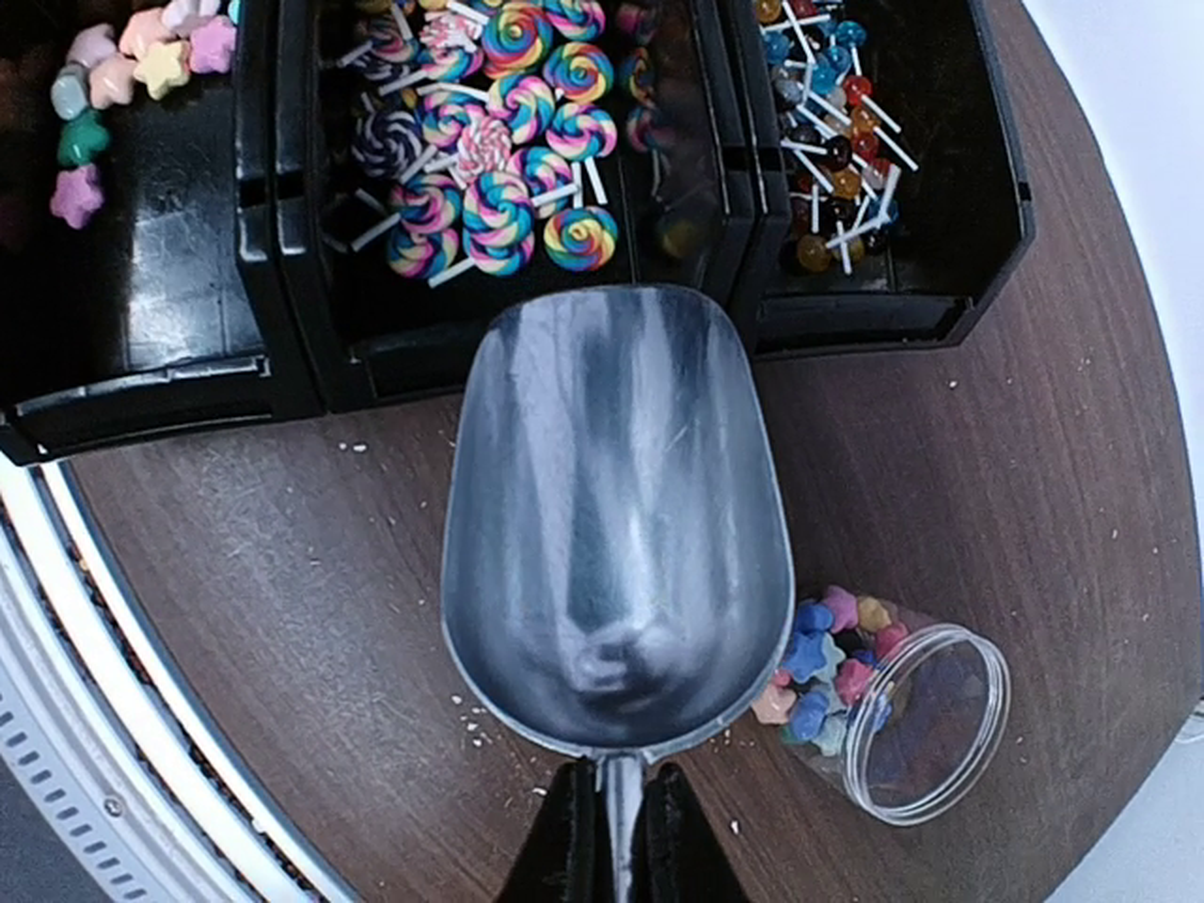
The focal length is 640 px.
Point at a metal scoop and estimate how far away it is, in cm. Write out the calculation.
Position in the image: (621, 572)
Edges: (443, 593), (792, 593)
Apparent size = 792 - 443 = 349 px
Physical size ≈ 5.9 cm
Distance = focal length · physical size / apparent size = 640 · 5.9 / 349 = 10.8 cm
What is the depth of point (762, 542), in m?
0.108
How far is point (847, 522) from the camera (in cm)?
30.8
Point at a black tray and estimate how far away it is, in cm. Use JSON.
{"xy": [136, 337], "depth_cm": 19.3}
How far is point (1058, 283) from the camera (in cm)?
35.7
